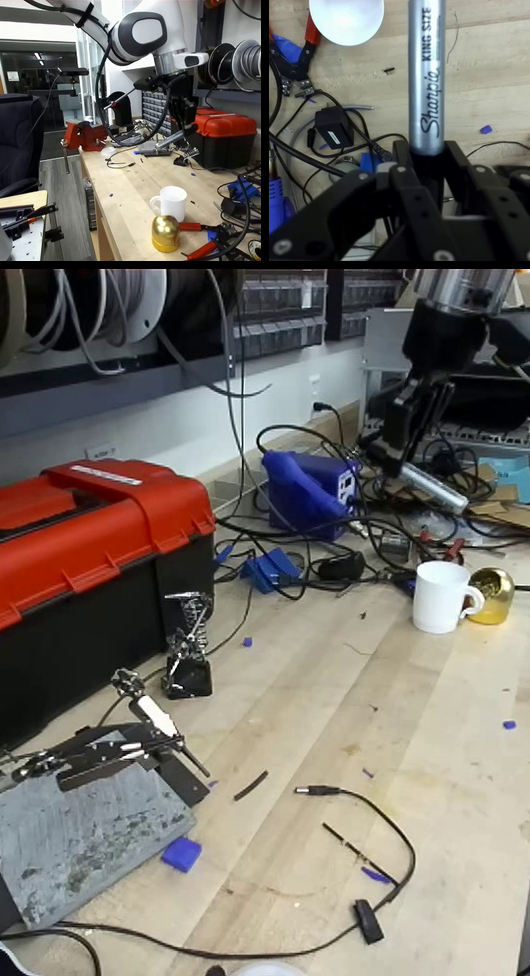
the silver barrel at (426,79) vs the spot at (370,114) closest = The silver barrel at (426,79)
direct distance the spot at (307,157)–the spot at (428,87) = 23 centimetres
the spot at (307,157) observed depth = 32 centimetres
